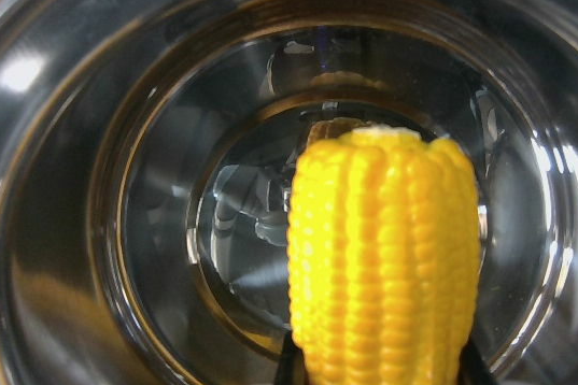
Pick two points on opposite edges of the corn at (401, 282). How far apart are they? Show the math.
Real size ≈ 5.2 cm
Edges: (290, 282), (476, 282)
Size in the image = 476 - 290 = 186 px
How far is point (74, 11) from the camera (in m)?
0.114
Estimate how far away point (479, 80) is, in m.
0.193
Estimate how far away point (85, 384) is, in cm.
18.0
